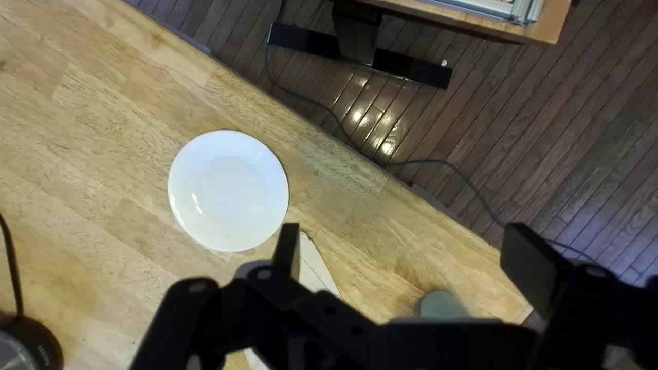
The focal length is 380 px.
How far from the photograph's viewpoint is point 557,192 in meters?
1.412

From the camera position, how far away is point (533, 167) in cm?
140.5

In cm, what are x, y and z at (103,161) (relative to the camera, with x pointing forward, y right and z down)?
(55.1, -33.3, -3.7)

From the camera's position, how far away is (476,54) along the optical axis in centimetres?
136.2

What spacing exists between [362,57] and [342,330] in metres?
1.268

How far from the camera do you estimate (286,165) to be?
531 millimetres

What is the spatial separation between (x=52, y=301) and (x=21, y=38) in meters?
0.395

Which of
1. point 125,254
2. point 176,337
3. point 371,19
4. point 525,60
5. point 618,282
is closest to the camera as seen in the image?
point 176,337

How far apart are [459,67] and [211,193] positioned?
3.743 ft

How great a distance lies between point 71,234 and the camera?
1.881ft

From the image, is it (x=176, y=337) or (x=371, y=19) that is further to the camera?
(x=371, y=19)

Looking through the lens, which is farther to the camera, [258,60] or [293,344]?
[258,60]

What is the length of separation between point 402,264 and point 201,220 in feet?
0.973

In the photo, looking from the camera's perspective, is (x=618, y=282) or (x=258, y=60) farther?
(x=258, y=60)

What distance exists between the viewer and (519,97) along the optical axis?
1.372 meters

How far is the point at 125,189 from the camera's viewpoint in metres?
0.555

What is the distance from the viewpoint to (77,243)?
22.64 inches

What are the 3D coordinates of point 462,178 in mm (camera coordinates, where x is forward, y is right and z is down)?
(1434, 500, -33)

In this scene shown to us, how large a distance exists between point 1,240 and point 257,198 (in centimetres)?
41.2

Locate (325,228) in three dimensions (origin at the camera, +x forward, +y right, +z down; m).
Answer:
(0.541, -0.008, 0.059)

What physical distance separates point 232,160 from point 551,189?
1308mm

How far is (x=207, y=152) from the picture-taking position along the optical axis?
1.740 feet

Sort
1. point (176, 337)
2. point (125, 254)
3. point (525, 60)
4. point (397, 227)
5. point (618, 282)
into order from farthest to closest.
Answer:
point (525, 60), point (125, 254), point (397, 227), point (618, 282), point (176, 337)
